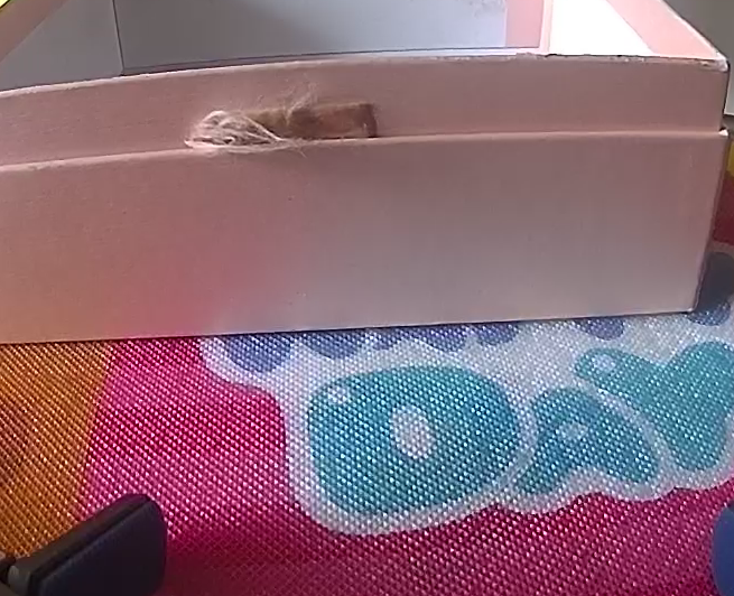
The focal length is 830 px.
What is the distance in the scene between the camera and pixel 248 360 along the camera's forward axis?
199mm

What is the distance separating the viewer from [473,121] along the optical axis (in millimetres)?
175

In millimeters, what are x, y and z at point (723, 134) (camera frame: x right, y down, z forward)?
(79, -37, 173)

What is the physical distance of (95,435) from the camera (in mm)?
179

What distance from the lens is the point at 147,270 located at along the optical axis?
0.19 meters

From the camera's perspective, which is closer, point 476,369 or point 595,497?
point 595,497

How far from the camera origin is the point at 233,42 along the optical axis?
0.36 m

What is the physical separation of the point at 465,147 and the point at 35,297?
0.11m

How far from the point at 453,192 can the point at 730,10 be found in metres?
1.50

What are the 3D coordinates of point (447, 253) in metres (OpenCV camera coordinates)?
(0.019, -0.010, 0.192)

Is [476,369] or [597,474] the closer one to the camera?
[597,474]

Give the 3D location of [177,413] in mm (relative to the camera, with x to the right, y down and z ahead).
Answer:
(-43, 26, 185)

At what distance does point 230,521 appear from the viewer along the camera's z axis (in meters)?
0.16

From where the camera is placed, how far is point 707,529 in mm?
150

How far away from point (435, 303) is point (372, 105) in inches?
2.08

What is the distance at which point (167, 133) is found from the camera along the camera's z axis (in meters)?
0.17

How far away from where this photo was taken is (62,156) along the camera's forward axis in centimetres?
17.6

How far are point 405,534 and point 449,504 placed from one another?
0.01 meters

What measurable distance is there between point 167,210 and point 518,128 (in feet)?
0.26

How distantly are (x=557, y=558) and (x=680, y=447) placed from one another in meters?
0.04

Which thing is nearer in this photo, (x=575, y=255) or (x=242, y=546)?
(x=242, y=546)
